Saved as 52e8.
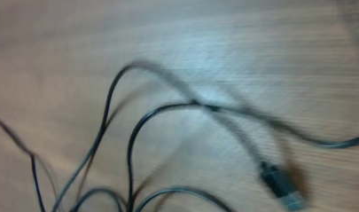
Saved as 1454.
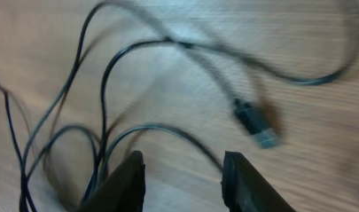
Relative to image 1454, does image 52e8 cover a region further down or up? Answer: up
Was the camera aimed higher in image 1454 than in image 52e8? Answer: no
